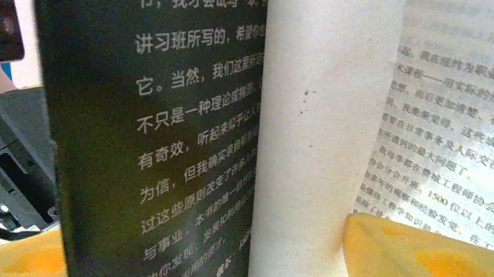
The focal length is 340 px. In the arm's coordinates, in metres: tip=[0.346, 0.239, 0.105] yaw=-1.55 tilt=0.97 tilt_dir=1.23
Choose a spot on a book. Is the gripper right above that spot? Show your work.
Book: at (370, 14)
Spot straight below the gripper: (242, 227)
Offset right in the picture ≈ 0.027 m
Offset up in the picture ≈ 0.056 m
Picture right, in the arm's axes = (cos(yaw), sin(yaw)) = (cos(-1.55), sin(-1.55)) = (0.021, -1.000)
Picture up, in the arm's axes = (-sin(yaw), cos(yaw)) = (1.000, 0.021)
Move = offset right × picture right + offset up × picture up = 0.027 × (0.021, -1.000) + 0.056 × (1.000, 0.021) = (0.057, -0.026) m
Target = tip + move = (0.346, 0.239) + (0.057, -0.026) = (0.403, 0.213) m
Length of the move = √(0.057² + (-0.026)²) = 0.063 m
Lined up (within 0.02 m)? 0.063 ≥ 0.02, so no
